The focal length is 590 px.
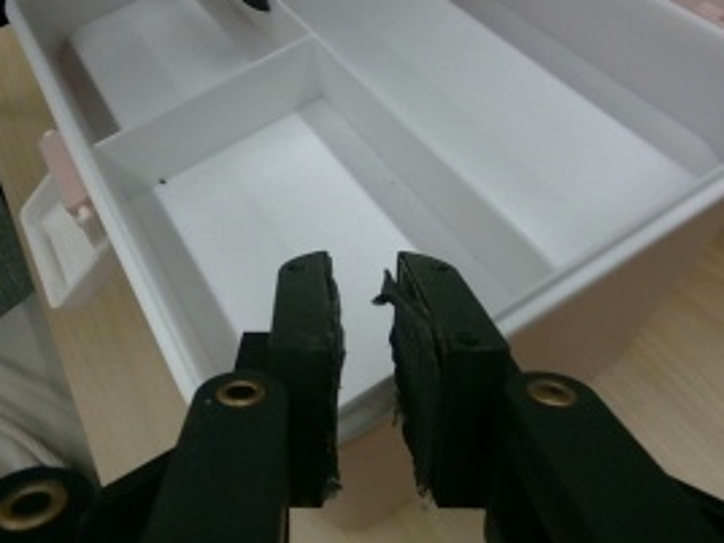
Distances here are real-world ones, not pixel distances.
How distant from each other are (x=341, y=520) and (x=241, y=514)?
17.5cm

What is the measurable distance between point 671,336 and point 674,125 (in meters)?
0.105

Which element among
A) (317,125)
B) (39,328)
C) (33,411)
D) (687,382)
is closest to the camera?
(317,125)

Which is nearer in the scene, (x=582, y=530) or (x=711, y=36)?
(x=582, y=530)

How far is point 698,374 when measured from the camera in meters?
0.243

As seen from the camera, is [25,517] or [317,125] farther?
[317,125]

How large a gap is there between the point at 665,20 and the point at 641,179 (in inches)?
1.74

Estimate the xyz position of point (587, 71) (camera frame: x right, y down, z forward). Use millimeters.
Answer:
(73, -66, 198)

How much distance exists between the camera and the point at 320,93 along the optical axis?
0.726 ft

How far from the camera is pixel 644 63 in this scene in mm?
181

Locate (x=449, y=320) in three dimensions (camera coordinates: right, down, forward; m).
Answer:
(0.012, 0.007, 0.082)

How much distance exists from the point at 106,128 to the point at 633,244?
185mm

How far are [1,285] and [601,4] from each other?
116.6 cm

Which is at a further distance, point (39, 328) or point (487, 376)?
point (39, 328)

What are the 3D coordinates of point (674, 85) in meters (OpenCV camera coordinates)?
(0.090, -0.054, 0.177)

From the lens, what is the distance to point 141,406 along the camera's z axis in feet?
0.837

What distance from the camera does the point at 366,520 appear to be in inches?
8.33

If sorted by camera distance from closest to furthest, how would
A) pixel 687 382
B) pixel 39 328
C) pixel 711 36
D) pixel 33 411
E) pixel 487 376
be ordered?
pixel 487 376 < pixel 711 36 < pixel 687 382 < pixel 33 411 < pixel 39 328

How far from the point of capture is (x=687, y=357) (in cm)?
24.7

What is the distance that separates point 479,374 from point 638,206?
4.84 inches

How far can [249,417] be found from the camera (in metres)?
0.066

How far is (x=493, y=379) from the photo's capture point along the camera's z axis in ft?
0.250

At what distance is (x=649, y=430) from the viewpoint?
0.233 meters
